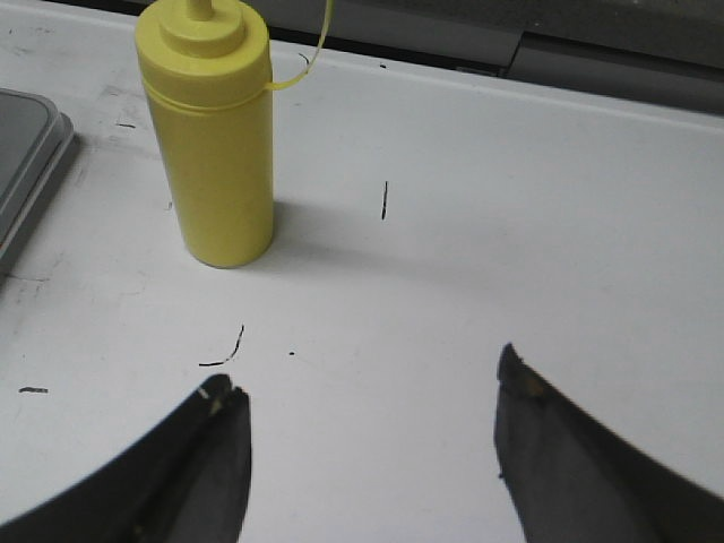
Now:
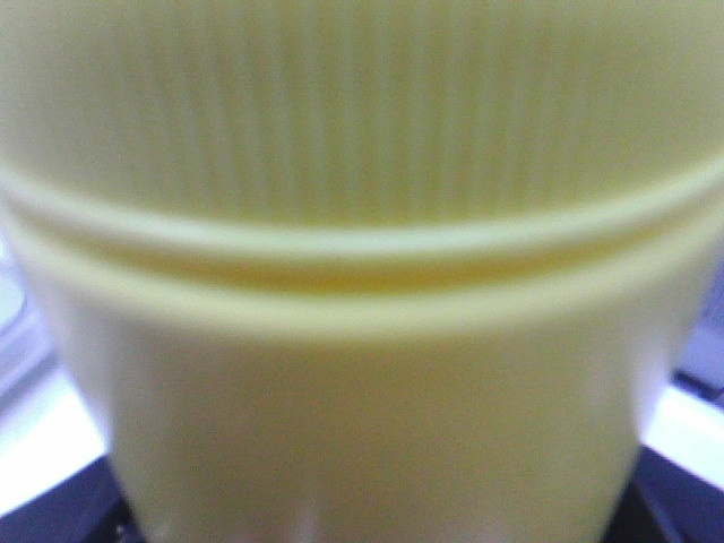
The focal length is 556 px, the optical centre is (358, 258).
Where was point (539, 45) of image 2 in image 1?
out of view
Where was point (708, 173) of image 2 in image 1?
out of view
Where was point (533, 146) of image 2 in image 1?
out of view
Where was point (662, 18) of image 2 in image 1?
out of view
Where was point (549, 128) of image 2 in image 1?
out of view
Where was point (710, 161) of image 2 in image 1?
out of view
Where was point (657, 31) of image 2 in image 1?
out of view
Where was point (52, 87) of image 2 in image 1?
out of view
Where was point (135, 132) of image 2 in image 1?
out of view
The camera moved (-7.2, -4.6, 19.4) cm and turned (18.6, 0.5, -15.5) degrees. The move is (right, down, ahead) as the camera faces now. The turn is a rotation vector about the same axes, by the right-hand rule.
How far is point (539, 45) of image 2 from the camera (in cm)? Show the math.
Same point in image 1: out of view, so can't triangulate
Depth by eye ≈ 37.4 cm
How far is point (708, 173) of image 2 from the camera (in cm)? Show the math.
Same point in image 1: out of view, so can't triangulate
Depth by eye ≈ 36.9 cm
